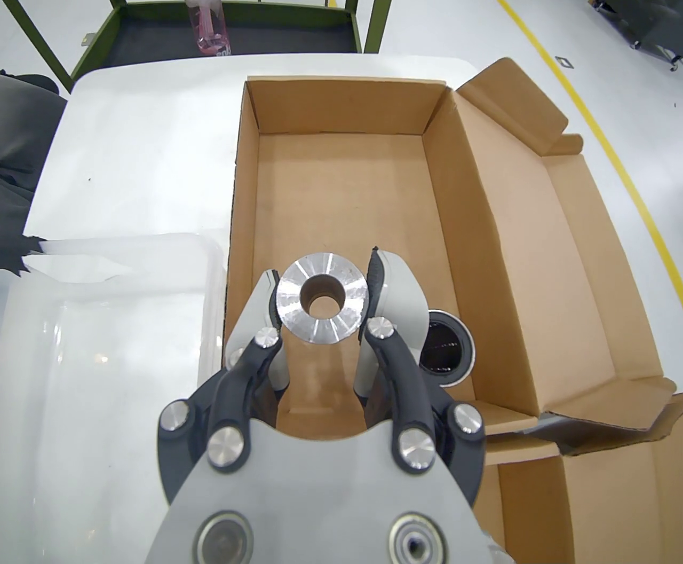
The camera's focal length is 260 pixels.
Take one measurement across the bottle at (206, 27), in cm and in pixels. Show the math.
Physical size ≈ 7.2 cm
Edge pixels: (193, 30), (225, 24)
Size in the image = √((225 - 193)² + (30 - 24)²) = 33 px
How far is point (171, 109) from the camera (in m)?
0.316
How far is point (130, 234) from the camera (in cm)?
26.2
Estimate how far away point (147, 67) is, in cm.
33.8
